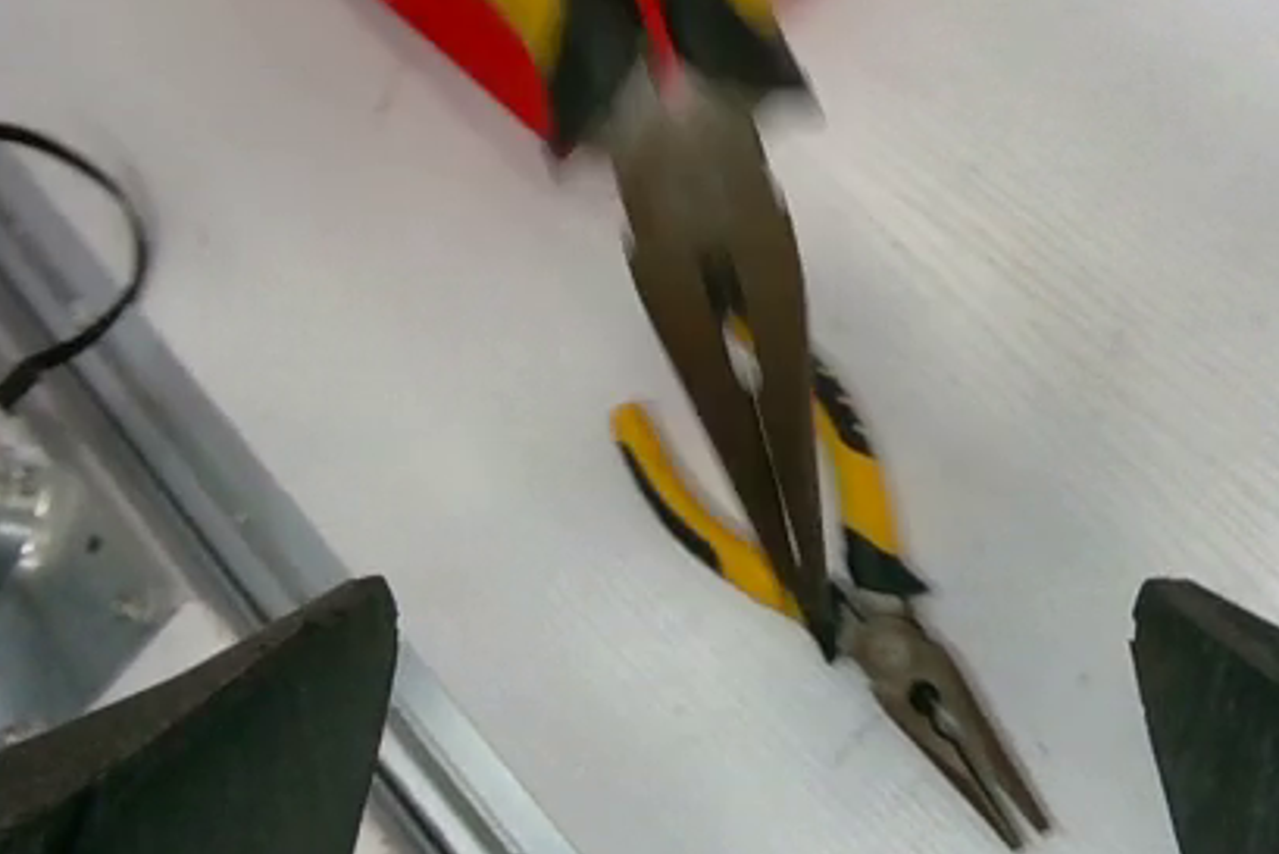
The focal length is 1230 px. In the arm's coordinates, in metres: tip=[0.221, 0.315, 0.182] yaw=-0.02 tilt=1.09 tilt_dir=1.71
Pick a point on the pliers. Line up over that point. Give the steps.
Pliers: at (874, 627)
Where the gripper would land: (976, 664)
Error right in the image ≈ -0.025 m
Error up in the image ≈ 0.009 m
Image right, in the arm's axes = (cos(yaw), sin(yaw)) = (cos(-0.02), sin(-0.02)) = (1.000, -0.020)
Image up, in the arm's axes = (-sin(yaw), cos(yaw)) = (0.020, 1.000)
Move = error right × image right + error up × image up = -0.025 × (1.000, -0.020) + 0.009 × (0.020, 1.000) = (-0.025, 0.009) m
Target = tip + move = (0.221, 0.315) + (-0.025, 0.009) = (0.196, 0.324) m
Length of the move = √((-0.025)² + 0.009²) = 0.027 m
Lined up before the move (within 0.02 m)? 0.027 ≥ 0.02, so no
